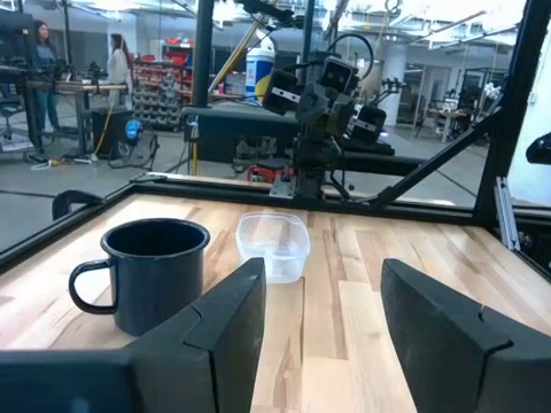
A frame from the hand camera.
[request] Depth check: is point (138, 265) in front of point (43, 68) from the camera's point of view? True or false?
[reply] true
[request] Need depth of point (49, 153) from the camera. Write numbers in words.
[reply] eleven feet
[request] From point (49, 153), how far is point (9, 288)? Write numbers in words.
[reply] eleven feet
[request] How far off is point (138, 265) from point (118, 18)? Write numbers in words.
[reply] fifteen feet
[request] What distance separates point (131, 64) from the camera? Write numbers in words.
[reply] twelve feet
